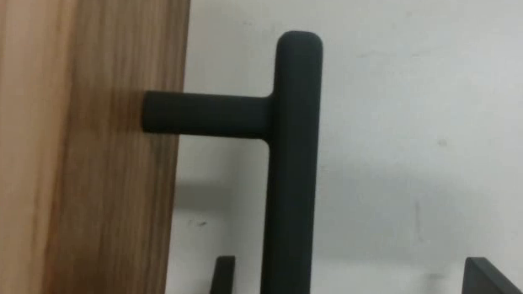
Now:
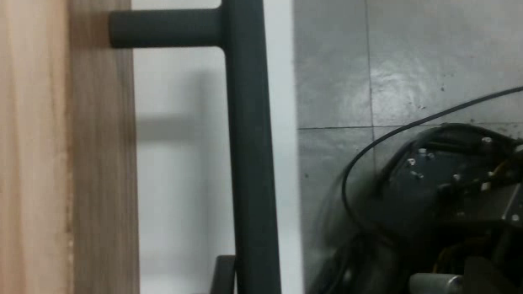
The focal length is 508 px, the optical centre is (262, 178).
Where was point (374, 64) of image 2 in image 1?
out of view
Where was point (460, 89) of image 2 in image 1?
out of view
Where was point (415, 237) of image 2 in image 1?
out of view
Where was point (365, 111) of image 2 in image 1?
out of view
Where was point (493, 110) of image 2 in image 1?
out of view
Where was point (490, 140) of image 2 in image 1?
out of view
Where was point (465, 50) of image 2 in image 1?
out of view
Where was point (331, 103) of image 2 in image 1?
out of view
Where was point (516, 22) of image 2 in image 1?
out of view
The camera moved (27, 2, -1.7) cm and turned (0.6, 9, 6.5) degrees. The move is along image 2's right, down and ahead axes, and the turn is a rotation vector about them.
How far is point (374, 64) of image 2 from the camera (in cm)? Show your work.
Match in image 1: out of view, so can't triangulate
Depth ≈ 84.0 cm
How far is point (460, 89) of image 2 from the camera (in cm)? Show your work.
Match in image 1: out of view, so can't triangulate
Depth ≈ 84.5 cm
